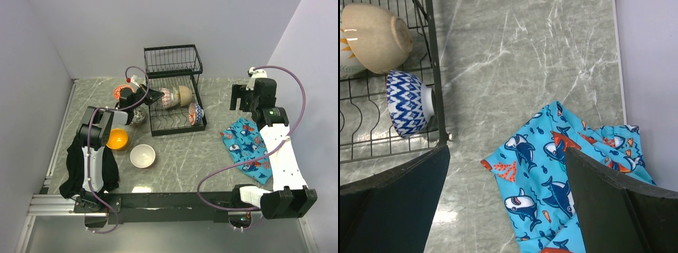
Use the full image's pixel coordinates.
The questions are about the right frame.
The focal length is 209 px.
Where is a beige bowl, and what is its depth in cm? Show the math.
Position in the image: (377, 37)
Endpoints: (350, 47), (402, 20)
Size in pixels = √((402 − 350)² + (47 − 20)²) = 59 px
Physical size ≈ 9.6 cm
Depth = focal length × physical size ÷ size in pixels = 209 × 9.6 ÷ 59 = 34.0 cm
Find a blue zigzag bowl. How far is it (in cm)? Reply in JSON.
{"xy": [406, 103], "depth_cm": 31.1}
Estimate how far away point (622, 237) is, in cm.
7.2
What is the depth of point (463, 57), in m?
0.440
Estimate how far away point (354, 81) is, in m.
0.411
